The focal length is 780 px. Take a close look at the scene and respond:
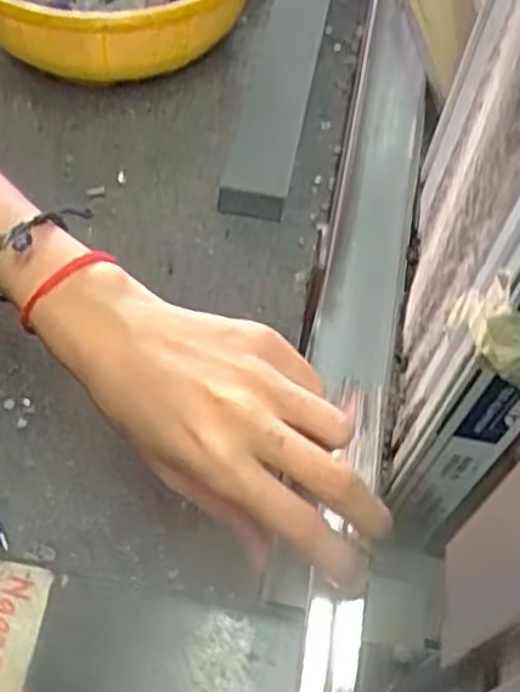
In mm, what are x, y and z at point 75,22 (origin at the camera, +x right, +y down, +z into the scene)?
(-107, -185, 464)

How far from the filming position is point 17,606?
29.2 centimetres

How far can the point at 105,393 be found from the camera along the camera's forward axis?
0.301 metres

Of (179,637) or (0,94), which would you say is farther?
(0,94)

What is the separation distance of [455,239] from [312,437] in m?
0.095

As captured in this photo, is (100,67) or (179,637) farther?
(100,67)

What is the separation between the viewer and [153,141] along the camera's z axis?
529mm

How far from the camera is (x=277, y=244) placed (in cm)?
50.8

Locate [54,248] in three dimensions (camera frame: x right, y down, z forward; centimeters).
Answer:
(-8.7, -4.0, 32.7)

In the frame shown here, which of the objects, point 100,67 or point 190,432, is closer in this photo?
point 190,432

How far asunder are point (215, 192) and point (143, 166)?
53 millimetres

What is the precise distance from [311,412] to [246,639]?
0.094m

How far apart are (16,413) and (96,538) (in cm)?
8.9

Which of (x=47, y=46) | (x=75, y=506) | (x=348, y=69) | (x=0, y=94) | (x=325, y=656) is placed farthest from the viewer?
(x=348, y=69)

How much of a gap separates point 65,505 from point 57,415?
0.056 m

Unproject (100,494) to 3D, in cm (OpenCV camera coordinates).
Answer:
(-8.5, 7.9, 40.3)

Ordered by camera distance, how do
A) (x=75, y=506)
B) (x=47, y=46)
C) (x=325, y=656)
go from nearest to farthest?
(x=325, y=656) < (x=75, y=506) < (x=47, y=46)

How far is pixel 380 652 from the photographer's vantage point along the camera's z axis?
0.200m

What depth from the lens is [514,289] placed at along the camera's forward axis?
220 millimetres

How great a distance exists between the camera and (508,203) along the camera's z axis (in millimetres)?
259

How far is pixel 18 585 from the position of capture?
0.297 m

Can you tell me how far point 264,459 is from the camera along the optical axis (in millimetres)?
275

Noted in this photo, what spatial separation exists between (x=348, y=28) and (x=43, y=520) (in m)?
0.453
